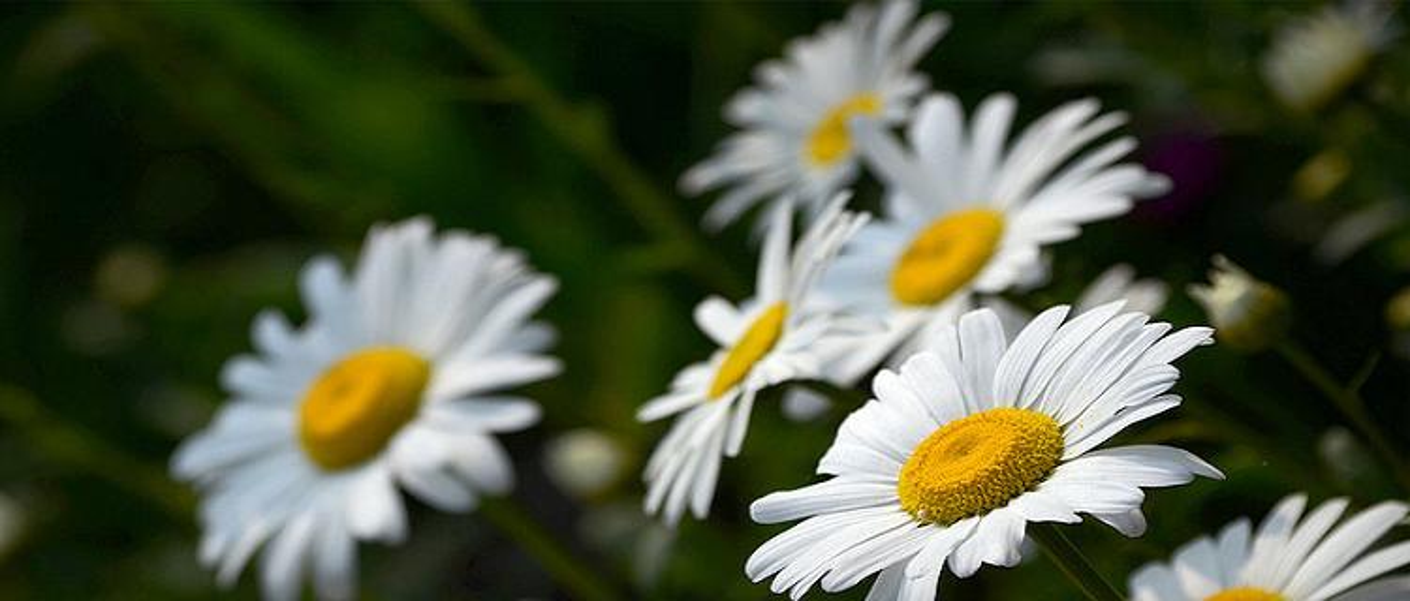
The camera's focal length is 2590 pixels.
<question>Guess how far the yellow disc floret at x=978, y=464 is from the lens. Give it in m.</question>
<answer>The camera is 0.287 metres from the yellow disc floret at x=978, y=464.</answer>
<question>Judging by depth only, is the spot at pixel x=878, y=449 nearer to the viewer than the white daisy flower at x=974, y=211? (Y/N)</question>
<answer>Y</answer>
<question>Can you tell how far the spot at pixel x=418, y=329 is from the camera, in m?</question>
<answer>Approximately 0.424 metres.</answer>
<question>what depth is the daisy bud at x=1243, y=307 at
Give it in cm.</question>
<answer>33.2 centimetres or so.</answer>
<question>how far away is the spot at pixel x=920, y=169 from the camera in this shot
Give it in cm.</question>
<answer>39.3 centimetres from the camera.</answer>
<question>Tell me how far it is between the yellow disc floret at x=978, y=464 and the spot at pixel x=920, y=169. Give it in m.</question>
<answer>It's about 0.113 metres.</answer>
